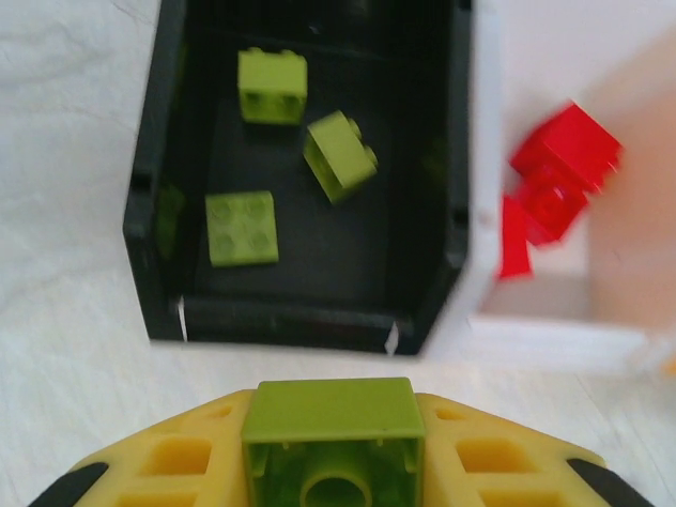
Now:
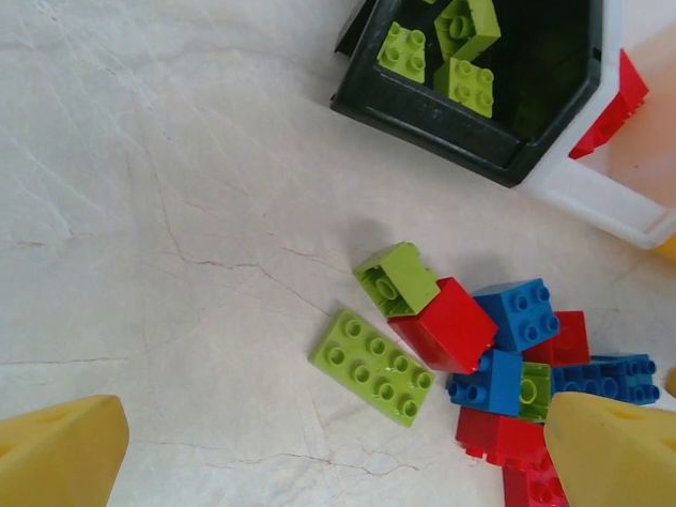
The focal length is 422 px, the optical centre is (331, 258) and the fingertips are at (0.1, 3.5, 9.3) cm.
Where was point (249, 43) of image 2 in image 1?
[79, 260]
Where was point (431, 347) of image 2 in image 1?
out of view
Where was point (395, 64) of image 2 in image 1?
[233, 249]
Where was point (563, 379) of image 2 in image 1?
out of view
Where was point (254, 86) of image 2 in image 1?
[91, 311]
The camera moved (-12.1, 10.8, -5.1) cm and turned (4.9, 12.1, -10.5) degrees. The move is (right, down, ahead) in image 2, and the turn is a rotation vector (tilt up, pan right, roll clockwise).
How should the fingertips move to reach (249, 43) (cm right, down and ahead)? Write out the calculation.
In image 1: (79, 260)
Lens distortion: small
With the camera's turn undone = (79, 260) rotated by (-4.9, -12.1, 10.5) degrees = (-60, 237)
Disparity in x = -60 − 249 = -309 px
Pixels from centre = -60 − 331 = -391 px
Depth = (focal length × move right − pixels from centre × move ahead) / disparity = (422 × (-12.1) − (-391) × (-5.1)) / (-309) = (-5106.2 − 1994.1) / (-309) = -7100.3 / (-309) = 23.0 cm
Right of the camera = (x − centre x) × depth / focal length = (249 − 331) × 23.0 / 422 = -4.5 cm
Down from the camera = (y − centre y) × depth / focal length = (43 − 258) × 23.0 / 422 = -11.7 cm
From the fingertips = (right, down, depth) − fingertips = (-4.5, -11.7, 23.0) − (0.1, 3.5, 9.3) = (-4.6, -15.2, 13.7) cm
Between the fingers? no
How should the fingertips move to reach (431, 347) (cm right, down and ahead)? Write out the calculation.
In image 1: out of view, so can't triangulate
Depth ≈ 21.2 cm
Right of the camera = (x − centre x) × depth / focal length = (431 − 331) × 21.2 / 422 = 5.0 cm
Down from the camera = (y − centre y) × depth / focal length = (347 − 258) × 21.2 / 422 = 4.5 cm
From the fingertips = (right, down, depth) − fingertips = (5.0, 4.5, 21.2) − (0.1, 3.5, 9.3) = (4.9, 1.0, 11.9) cm
Between the fingers? no
